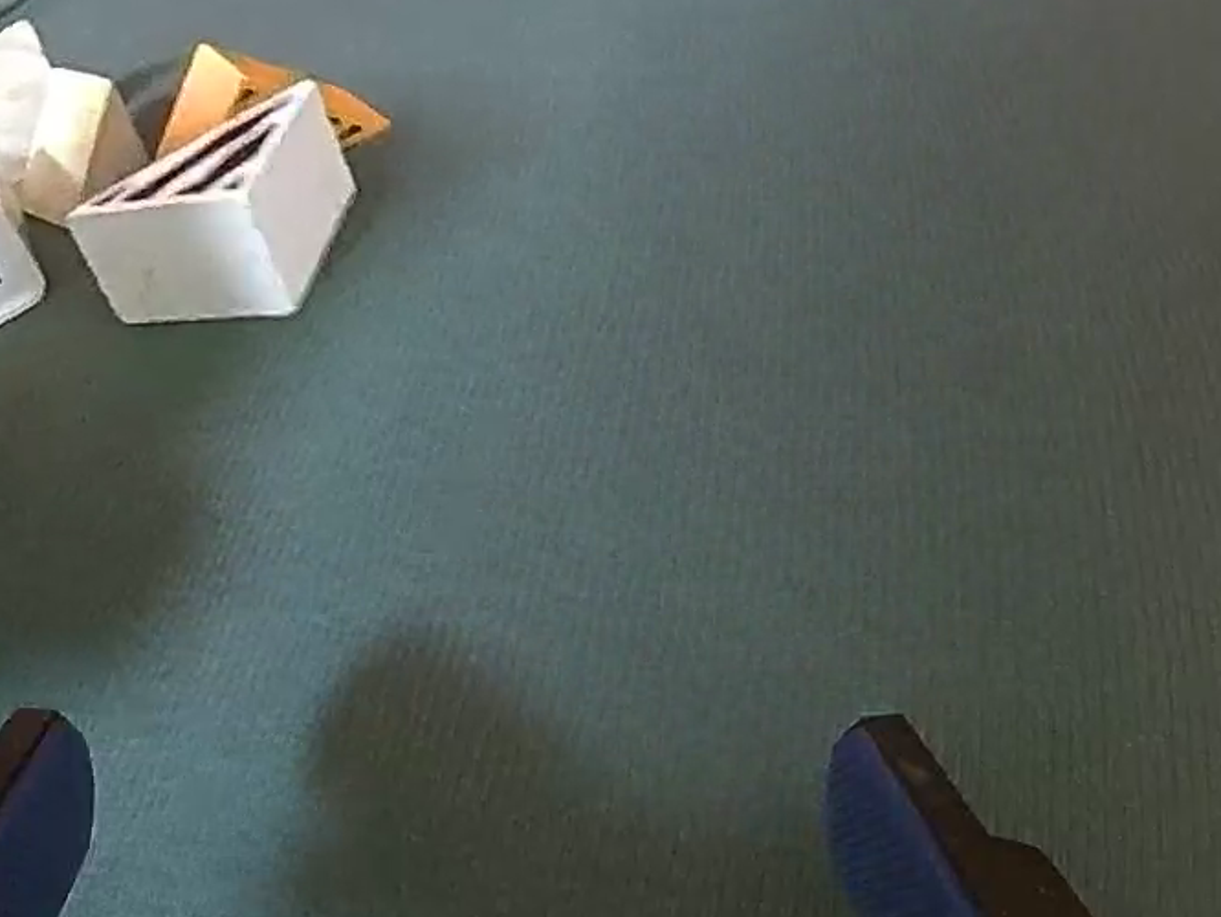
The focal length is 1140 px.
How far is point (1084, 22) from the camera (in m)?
0.235
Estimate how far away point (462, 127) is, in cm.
25.7
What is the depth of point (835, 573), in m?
0.152
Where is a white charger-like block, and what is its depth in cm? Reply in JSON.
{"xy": [220, 232], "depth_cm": 20.9}
